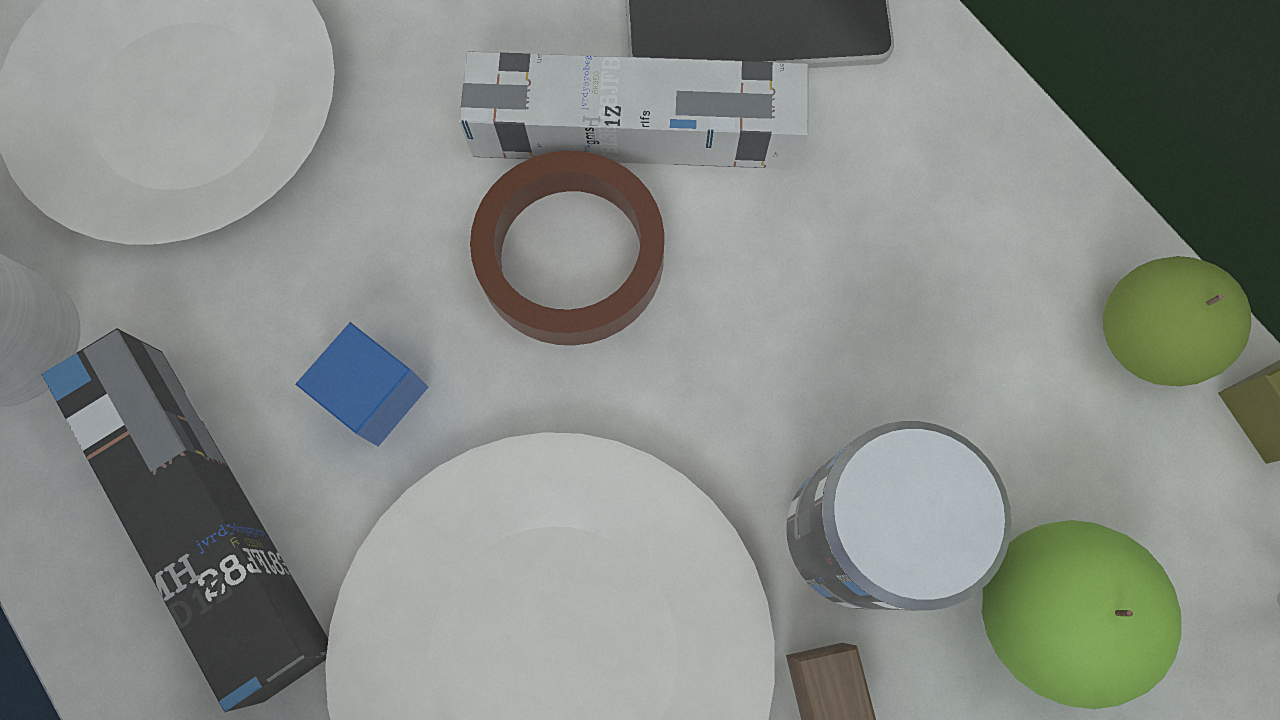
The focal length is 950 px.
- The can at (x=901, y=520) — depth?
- 36.7 cm
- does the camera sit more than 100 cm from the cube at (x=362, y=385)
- No
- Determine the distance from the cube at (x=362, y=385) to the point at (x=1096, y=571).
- 33.9 cm
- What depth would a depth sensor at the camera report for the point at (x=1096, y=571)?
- 39.7 cm
